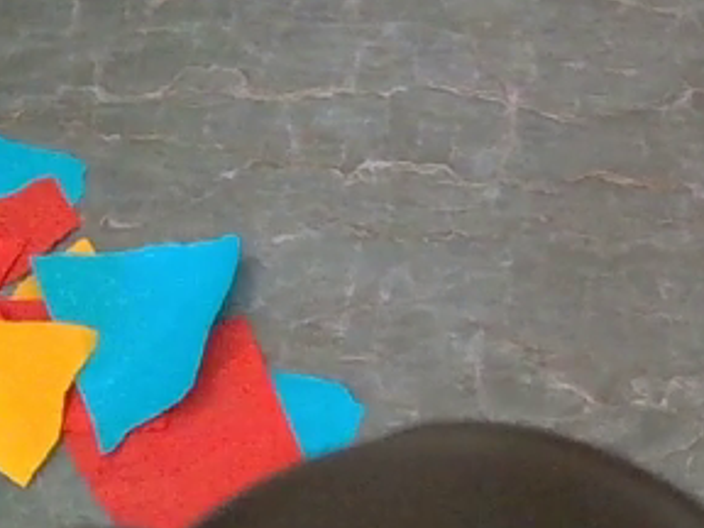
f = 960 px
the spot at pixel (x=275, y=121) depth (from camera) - 382 mm.
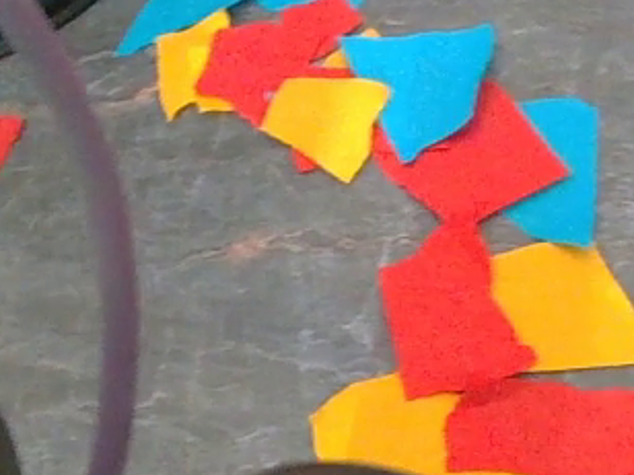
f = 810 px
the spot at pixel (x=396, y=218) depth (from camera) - 341 mm.
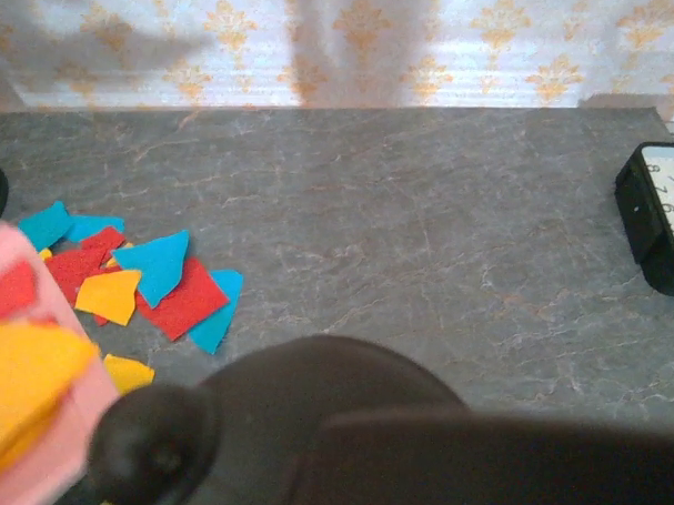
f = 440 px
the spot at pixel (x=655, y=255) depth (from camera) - 352 mm.
